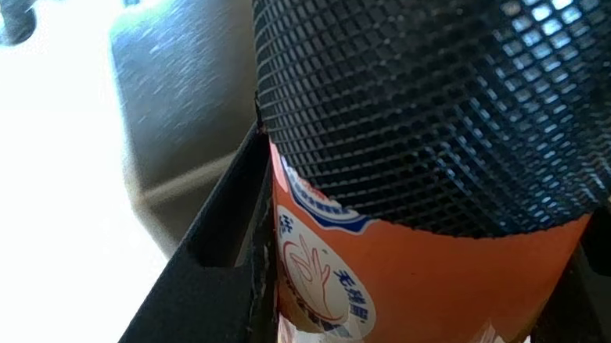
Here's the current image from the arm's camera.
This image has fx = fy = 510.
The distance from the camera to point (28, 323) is 29.1 inches.
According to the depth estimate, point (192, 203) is 22.1 inches from the camera.
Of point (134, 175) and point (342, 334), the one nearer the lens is point (342, 334).
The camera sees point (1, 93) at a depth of 20.8 inches.
